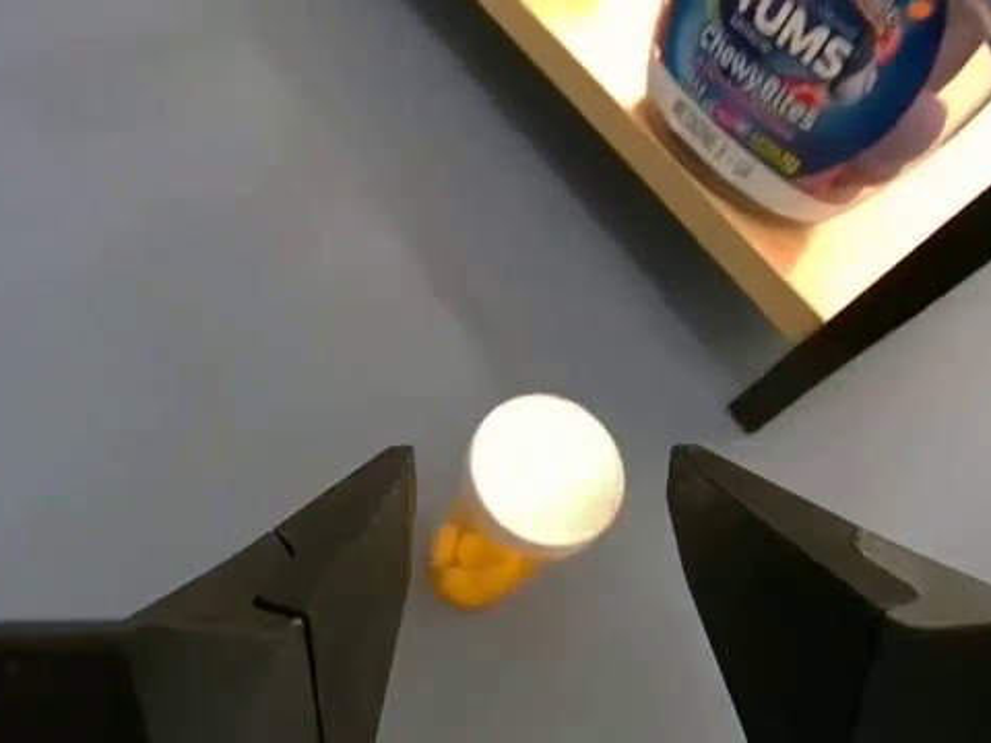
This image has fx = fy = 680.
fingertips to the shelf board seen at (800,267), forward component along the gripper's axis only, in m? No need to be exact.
Estimated 0.07 metres.
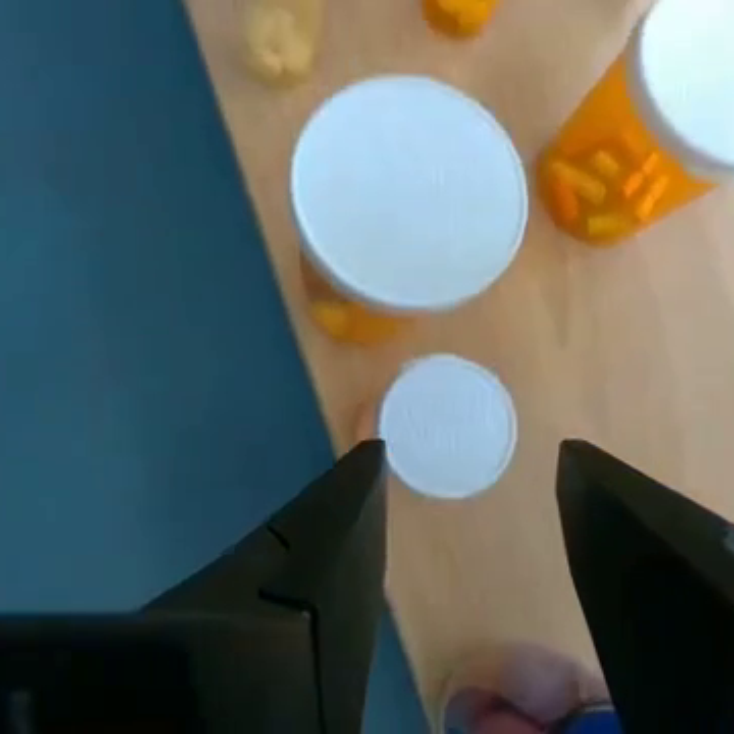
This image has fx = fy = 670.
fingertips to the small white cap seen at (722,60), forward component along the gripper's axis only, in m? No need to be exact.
Estimated 0.06 metres.
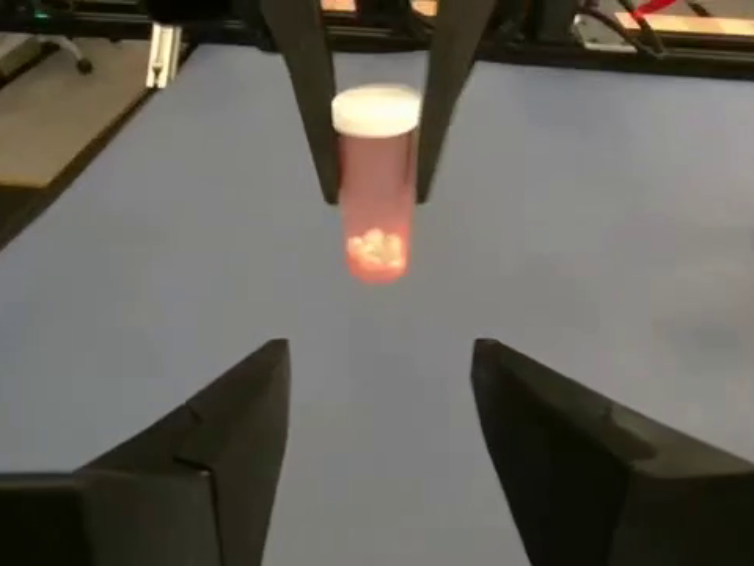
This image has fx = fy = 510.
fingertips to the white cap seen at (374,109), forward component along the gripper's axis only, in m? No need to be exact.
Estimated 0.06 metres.
